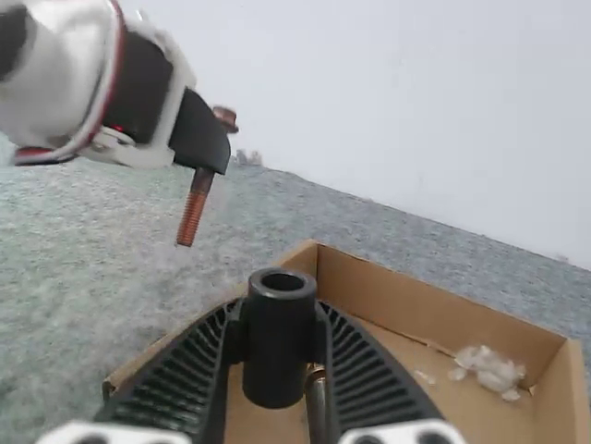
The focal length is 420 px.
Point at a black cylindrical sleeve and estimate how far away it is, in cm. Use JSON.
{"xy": [277, 352], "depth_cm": 11.2}
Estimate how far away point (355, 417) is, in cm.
7.9
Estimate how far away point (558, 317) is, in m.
0.28
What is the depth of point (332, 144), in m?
0.43
